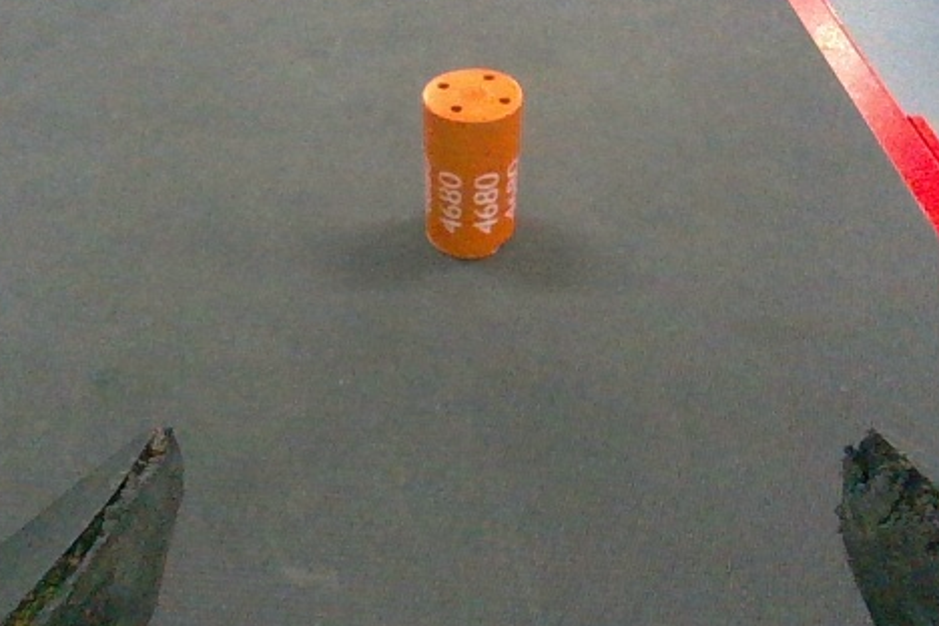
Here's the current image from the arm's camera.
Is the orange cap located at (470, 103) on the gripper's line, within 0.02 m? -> No.
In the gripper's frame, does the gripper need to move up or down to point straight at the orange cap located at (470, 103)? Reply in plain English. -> To aim directly at the orange cap located at (470, 103), the end effector must shift, in its own frame, down.
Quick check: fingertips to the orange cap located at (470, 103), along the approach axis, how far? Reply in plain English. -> Moving straight along its axis, the tool tip reaches the level of the orange cap located at (470, 103) after 10.4 in.
